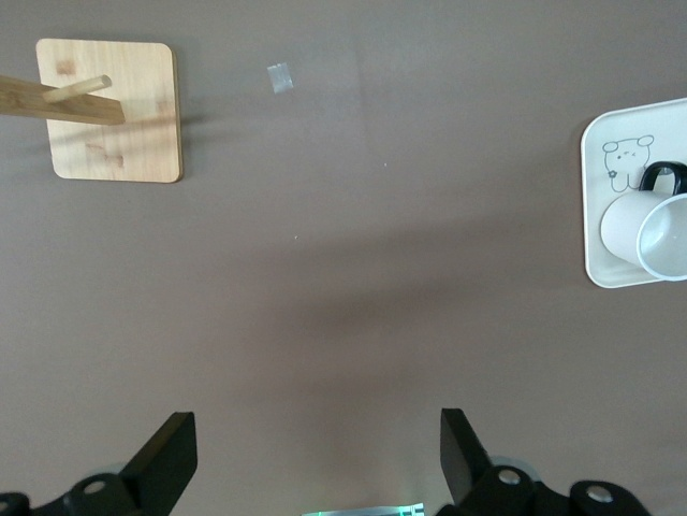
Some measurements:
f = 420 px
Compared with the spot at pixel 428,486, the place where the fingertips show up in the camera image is higher.
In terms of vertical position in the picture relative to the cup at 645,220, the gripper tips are further down.
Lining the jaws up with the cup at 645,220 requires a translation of 12.9 in to the right and 3.2 in up.
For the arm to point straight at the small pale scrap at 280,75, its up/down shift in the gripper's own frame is 10.0 in up.
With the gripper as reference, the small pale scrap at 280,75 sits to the left.
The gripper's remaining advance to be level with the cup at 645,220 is 11.1 in.
